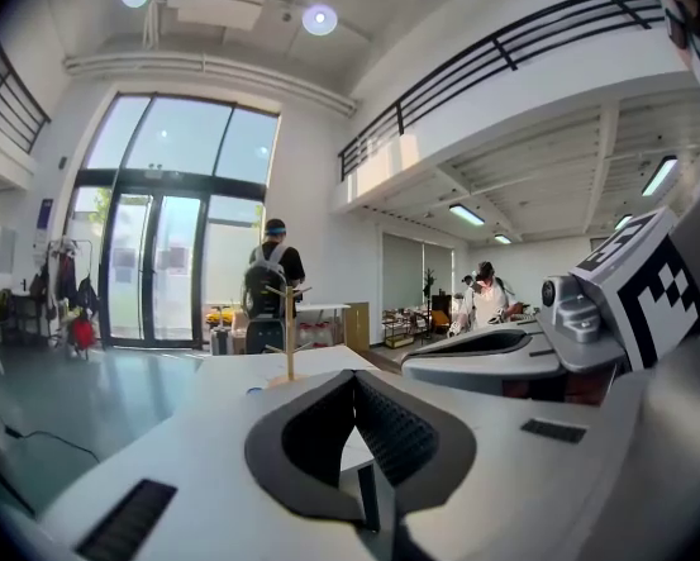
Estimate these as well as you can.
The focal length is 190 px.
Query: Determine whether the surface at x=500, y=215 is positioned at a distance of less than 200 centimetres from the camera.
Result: nope
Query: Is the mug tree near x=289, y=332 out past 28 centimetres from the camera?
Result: yep
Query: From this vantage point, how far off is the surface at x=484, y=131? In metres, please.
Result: 1.132 metres
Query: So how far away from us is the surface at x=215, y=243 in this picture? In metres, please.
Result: 2.626 metres
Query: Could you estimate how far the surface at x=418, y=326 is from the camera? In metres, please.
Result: 4.554 metres
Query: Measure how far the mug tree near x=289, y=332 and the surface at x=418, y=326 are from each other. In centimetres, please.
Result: 450.6 centimetres
